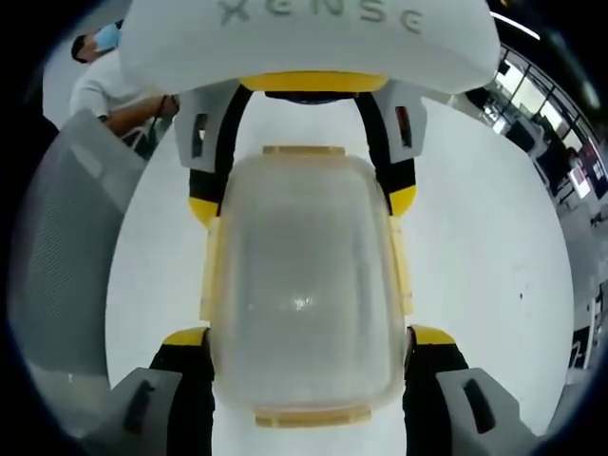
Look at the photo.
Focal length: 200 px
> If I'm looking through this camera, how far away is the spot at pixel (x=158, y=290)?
I'd estimate 0.162 m.
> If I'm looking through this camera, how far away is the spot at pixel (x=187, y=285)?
I'd estimate 0.168 m.
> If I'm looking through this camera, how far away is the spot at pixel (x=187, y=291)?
I'd estimate 0.165 m.
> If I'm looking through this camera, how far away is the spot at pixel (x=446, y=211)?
I'd estimate 0.219 m.
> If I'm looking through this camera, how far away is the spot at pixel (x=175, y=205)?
I'd estimate 0.201 m.
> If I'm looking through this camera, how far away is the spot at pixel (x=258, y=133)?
I'd estimate 0.253 m.
